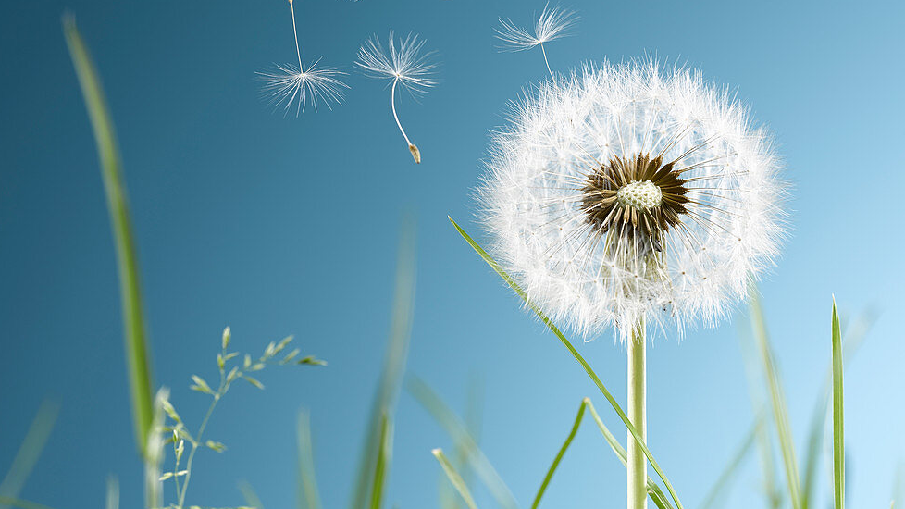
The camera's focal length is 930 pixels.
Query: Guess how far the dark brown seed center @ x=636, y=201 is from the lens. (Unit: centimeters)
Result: 13.0cm.
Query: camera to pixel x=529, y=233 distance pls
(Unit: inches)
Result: 5.9in.
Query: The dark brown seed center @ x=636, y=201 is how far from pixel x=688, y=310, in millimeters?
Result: 20mm.
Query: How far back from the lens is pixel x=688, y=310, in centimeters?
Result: 13.8cm.
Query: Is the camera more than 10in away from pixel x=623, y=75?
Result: No.
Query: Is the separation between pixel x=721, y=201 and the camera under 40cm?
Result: Yes.
